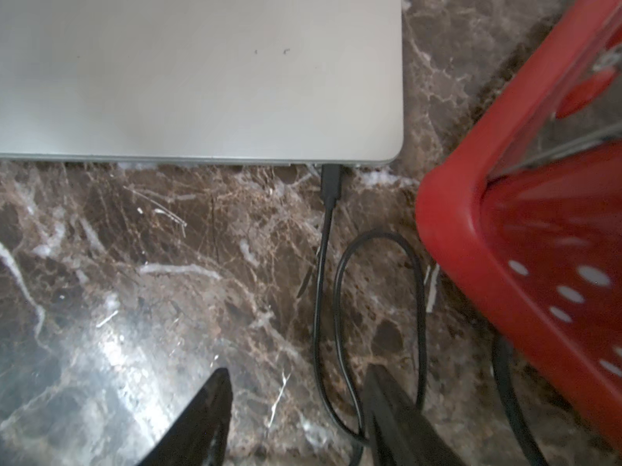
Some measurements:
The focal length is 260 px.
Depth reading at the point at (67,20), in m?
0.123 m.
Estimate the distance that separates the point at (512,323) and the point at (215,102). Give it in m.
0.161 m.
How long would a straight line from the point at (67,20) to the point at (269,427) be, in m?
0.212 m.
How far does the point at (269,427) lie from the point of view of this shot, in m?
0.128 m.
